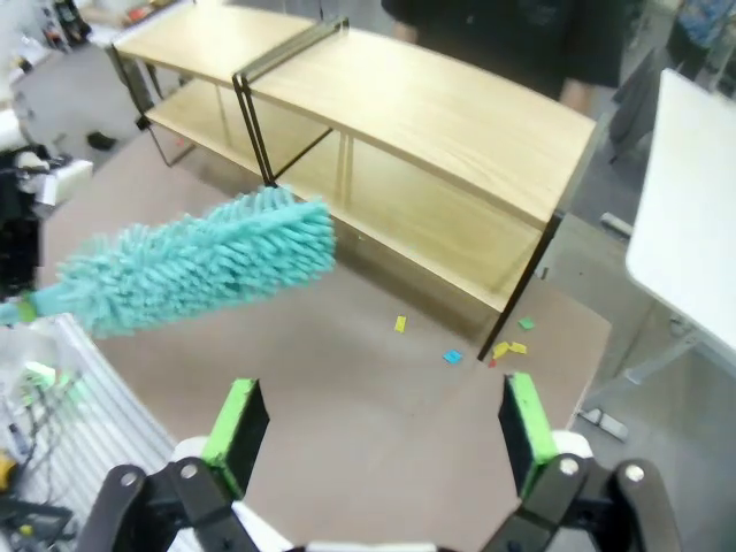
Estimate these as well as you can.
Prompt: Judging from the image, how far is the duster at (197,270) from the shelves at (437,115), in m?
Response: 0.298

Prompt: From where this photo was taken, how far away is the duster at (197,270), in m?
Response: 0.366

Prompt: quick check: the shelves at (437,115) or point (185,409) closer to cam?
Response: shelves at (437,115)

